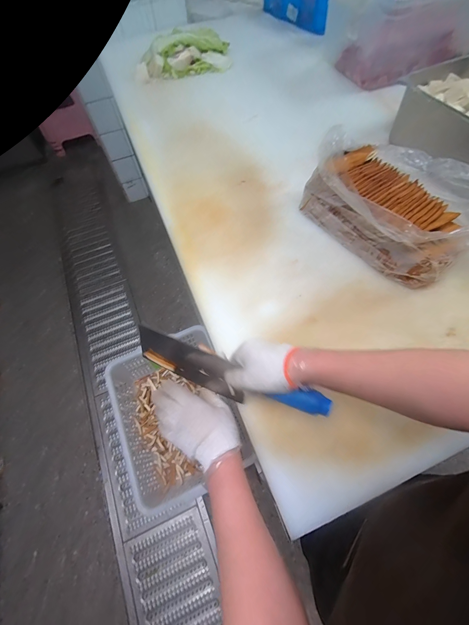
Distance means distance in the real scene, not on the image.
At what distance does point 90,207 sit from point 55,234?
27.3cm

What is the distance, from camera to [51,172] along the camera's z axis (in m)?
1.920

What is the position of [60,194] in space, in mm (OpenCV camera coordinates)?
(-1180, -801, 1852)

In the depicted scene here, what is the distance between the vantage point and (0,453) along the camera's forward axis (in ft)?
3.758

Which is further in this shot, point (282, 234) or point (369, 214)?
point (282, 234)

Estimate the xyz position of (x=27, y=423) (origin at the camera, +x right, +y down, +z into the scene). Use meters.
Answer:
(-0.916, 0.490, 1.207)

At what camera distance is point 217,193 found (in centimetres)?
70.9

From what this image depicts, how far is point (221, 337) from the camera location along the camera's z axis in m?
0.520

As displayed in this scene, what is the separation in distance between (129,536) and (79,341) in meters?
0.872

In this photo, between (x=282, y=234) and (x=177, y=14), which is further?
(x=177, y=14)

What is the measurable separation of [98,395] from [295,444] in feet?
3.646

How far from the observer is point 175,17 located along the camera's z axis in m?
1.169

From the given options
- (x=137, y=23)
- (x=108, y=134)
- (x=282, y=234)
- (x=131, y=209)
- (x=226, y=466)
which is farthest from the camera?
(x=131, y=209)

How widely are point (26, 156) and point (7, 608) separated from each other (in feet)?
7.779

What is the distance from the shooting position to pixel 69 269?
5.117 ft

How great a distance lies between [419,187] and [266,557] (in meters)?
0.646

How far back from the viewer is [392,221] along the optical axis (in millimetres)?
462

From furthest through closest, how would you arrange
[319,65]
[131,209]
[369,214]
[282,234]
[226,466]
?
1. [131,209]
2. [319,65]
3. [282,234]
4. [369,214]
5. [226,466]

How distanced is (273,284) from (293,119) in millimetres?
652

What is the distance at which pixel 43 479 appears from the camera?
1.103m

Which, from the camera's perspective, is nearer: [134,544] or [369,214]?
[369,214]

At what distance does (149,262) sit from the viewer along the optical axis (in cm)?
159.6

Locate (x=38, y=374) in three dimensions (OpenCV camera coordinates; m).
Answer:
(-0.939, 0.299, 1.306)
